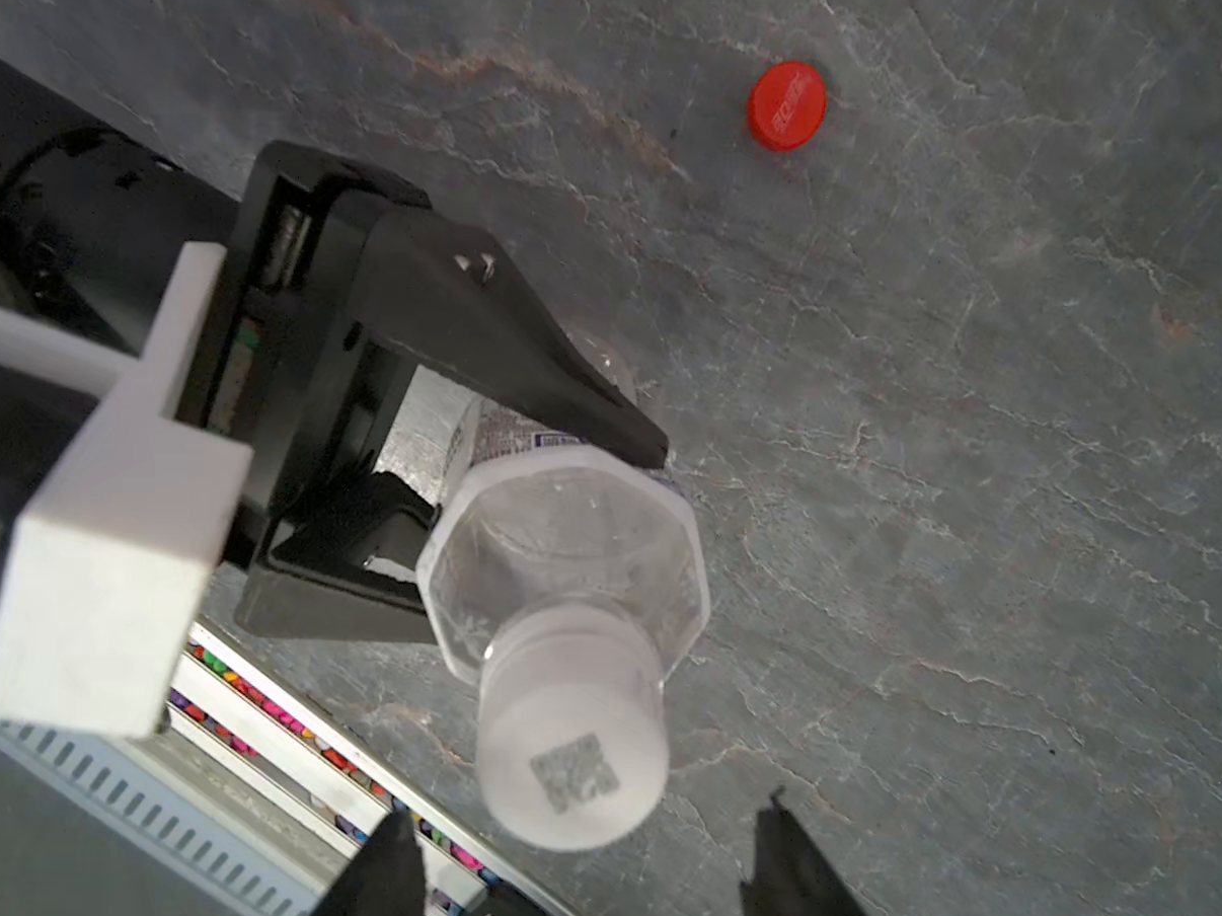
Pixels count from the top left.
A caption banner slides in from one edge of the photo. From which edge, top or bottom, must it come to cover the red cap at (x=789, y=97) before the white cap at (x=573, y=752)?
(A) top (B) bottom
(A)

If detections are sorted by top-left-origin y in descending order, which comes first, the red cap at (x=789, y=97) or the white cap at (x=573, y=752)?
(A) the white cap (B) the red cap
(A)

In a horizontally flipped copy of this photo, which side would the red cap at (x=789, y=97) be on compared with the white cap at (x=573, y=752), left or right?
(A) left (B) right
(A)

